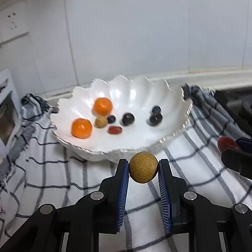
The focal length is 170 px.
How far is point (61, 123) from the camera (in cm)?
31.0
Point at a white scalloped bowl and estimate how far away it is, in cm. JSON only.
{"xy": [167, 139], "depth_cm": 23.8}
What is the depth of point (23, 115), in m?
0.363
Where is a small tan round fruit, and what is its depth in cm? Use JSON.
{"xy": [143, 167], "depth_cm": 11.1}
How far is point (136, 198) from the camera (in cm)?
23.3
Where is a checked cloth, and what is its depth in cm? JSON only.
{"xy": [79, 181], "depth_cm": 25.7}
